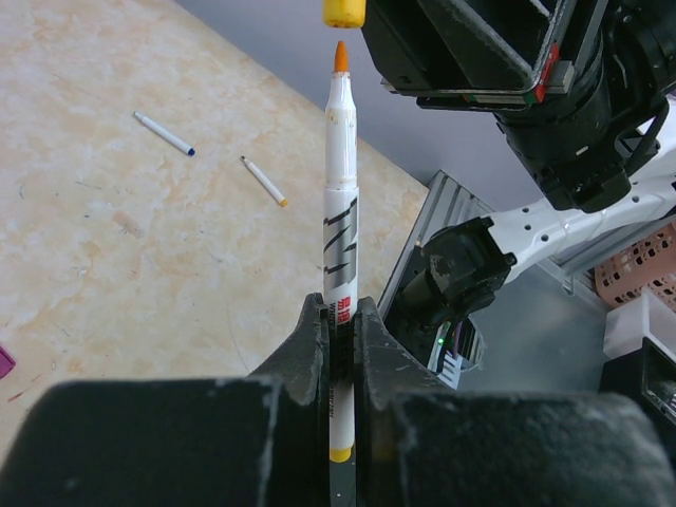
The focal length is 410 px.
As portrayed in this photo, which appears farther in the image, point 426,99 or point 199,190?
point 199,190

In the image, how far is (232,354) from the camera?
0.393 metres

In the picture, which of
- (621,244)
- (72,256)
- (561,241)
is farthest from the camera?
(621,244)

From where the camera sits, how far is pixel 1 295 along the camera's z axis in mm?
331

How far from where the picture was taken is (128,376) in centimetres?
34.2

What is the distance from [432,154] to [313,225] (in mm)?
307

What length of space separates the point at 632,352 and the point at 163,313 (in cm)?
64.0

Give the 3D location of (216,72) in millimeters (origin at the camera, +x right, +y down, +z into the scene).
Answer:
(-190, -270, 610)

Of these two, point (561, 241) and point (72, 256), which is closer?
point (72, 256)

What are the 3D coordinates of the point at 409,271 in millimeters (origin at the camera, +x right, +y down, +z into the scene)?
(88, 24, 557)

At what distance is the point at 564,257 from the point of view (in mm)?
731

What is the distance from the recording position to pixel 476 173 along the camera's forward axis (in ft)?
2.367

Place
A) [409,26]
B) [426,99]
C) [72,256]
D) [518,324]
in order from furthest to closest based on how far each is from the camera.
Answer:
[518,324] → [72,256] → [426,99] → [409,26]

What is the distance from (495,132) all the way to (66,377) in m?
0.647

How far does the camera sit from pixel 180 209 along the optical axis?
452 millimetres

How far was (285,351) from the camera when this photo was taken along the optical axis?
94 mm

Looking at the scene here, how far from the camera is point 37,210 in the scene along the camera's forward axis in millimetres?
381

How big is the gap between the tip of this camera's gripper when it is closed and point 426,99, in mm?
92

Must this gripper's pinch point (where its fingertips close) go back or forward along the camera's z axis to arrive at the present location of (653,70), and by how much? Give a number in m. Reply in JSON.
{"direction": "forward", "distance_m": 0.049}

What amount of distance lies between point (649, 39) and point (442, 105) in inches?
4.54

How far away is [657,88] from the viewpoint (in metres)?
0.204

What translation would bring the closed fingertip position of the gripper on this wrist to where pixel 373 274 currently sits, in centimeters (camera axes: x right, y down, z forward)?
(3.8, 0.7, 38.5)

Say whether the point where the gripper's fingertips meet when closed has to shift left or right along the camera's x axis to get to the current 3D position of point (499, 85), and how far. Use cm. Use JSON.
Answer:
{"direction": "right", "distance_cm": 5.1}

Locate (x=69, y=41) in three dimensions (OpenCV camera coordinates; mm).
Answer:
(-344, -266, 511)

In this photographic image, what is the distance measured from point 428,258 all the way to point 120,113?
0.397 meters

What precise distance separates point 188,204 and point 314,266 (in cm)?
15.9

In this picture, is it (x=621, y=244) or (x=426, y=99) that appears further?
(x=621, y=244)
